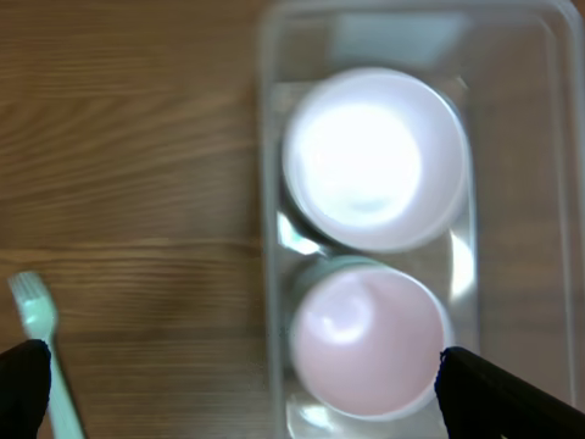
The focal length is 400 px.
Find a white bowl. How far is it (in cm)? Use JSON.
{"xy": [377, 162], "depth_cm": 29.8}
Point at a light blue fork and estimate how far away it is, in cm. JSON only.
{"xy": [35, 306], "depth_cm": 31.6}
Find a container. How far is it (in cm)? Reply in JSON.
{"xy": [494, 50], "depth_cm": 32.5}
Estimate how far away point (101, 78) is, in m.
0.328
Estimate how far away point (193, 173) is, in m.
0.325
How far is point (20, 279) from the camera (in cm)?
32.2
